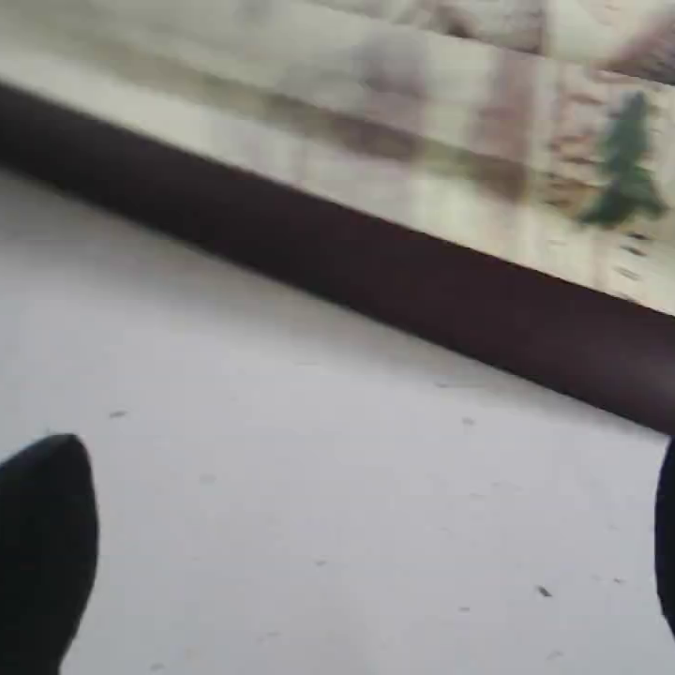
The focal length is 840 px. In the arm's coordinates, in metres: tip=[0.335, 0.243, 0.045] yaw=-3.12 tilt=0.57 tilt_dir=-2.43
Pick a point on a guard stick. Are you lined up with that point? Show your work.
Guard stick: pixel (327, 252)
Spot straight below the gripper: (238, 434)
Gap right in the picture ≈ 0.017 m
Gap up in the picture ≈ 0.039 m
Picture right, in the arm's axes = (cos(yaw), sin(yaw)) = (cos(-3.12), sin(-3.12)) = (-1.000, -0.022)
Picture up, in the arm's axes = (-sin(yaw), cos(yaw)) = (0.022, -1.000)
Move = gap right × picture right + gap up × picture up = 0.017 × (-1.000, -0.022) + 0.039 × (0.022, -1.000) = (-0.016, -0.039) m
New position = tip + move = (0.335, 0.243) + (-0.016, -0.039) = (0.319, 0.204) m
Length of the move = √((-0.016)² + (-0.039)²) = 0.042 m
Lined up (within 0.02 m)? 0.042 ≥ 0.02, so no
